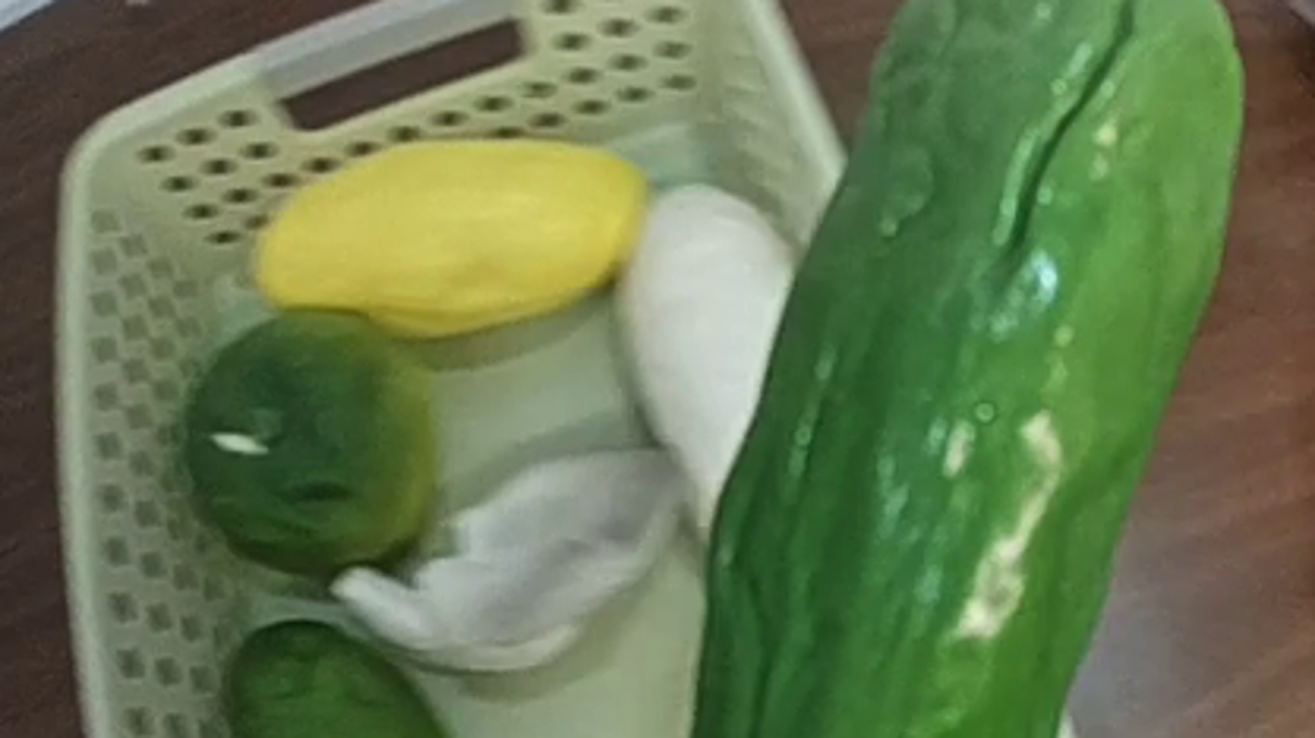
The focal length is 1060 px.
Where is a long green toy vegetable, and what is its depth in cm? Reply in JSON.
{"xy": [963, 484], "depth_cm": 7.5}
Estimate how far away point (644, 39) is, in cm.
30.7
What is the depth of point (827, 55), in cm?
36.2
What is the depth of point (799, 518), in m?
0.084
